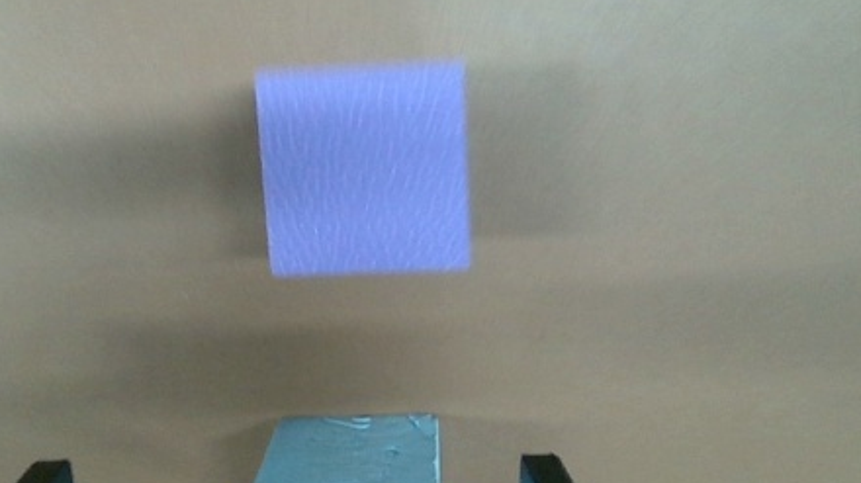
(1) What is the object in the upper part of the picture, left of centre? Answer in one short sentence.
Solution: It is a purple block with a square-looking top face.
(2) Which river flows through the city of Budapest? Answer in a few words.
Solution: The Danube
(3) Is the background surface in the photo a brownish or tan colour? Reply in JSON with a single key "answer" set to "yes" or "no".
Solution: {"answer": "yes"}
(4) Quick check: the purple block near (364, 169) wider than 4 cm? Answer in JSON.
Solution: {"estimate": true}
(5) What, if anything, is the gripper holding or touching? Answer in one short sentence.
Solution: The gripper does not appear to be holding or touching anything.
